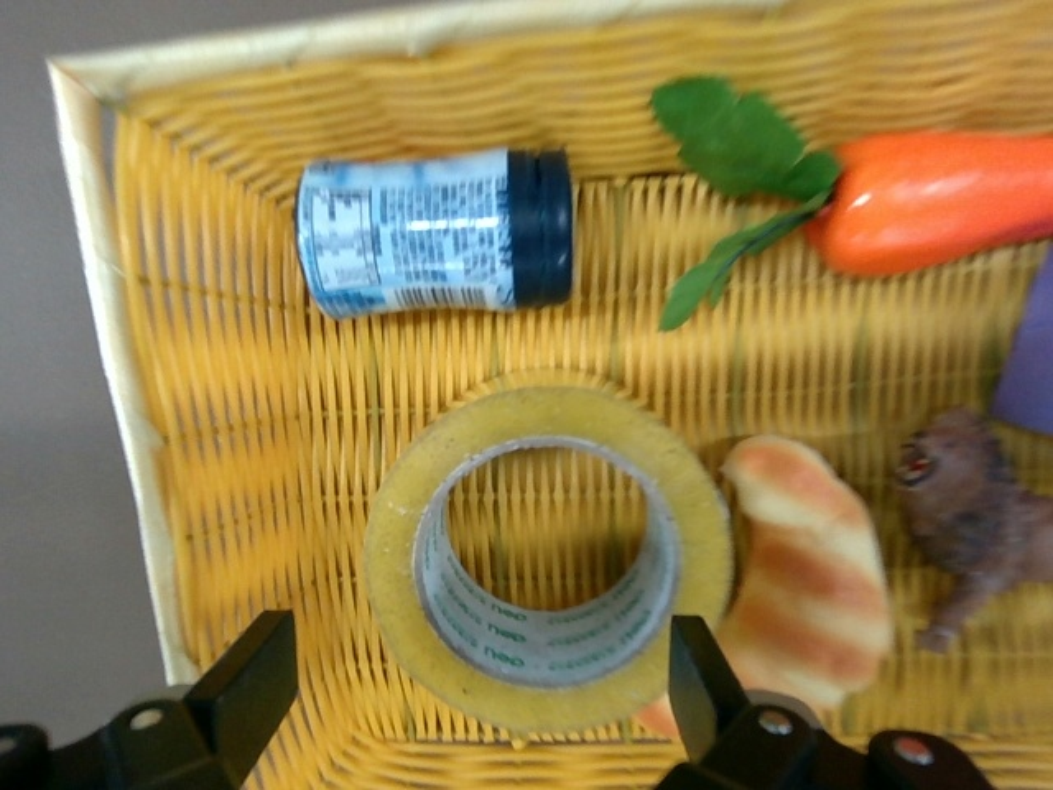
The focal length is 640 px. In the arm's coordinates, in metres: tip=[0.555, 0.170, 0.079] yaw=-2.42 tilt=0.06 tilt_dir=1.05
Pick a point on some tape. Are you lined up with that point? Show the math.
Tape: at (548, 557)
Spot straight below the gripper: (512, 524)
Gap right in the image ≈ 0.014 m
Gap up in the image ≈ -0.015 m
Image right, in the arm's axes = (cos(yaw), sin(yaw)) = (cos(-2.42), sin(-2.42)) = (-0.751, -0.661)
Image up, in the arm's axes = (-sin(yaw), cos(yaw)) = (0.661, -0.751)
Move = gap right · image right + gap up · image up = 0.014 · (-0.751, -0.661) + (-0.015) · (0.661, -0.751) = (-0.020, 0.002) m
New position = tip + move = (0.555, 0.170) + (-0.020, 0.002) = (0.535, 0.172) m
Distance to move = √((-0.020)² + 0.002²) = 0.02010 m
Lined up (within 0.02 m)? 0.02010 ≥ 0.02, so no
